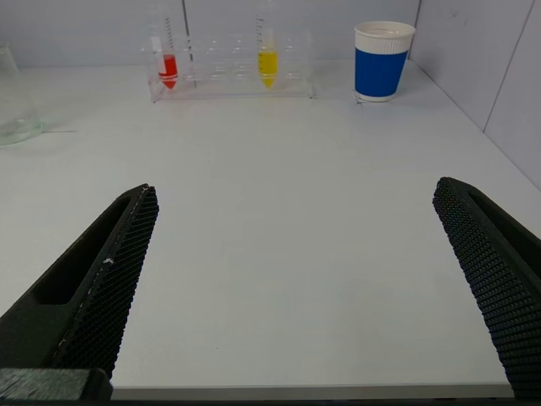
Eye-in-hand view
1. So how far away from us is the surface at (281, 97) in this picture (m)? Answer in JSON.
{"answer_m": 0.543}
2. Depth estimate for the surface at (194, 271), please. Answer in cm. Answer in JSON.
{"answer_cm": 28.6}
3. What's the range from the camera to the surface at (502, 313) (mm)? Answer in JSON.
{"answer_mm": 87}
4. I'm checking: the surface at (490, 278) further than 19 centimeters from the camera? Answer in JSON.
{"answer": false}
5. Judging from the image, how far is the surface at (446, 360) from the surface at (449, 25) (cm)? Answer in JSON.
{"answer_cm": 48.4}
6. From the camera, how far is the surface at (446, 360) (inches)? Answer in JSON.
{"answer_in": 8.9}
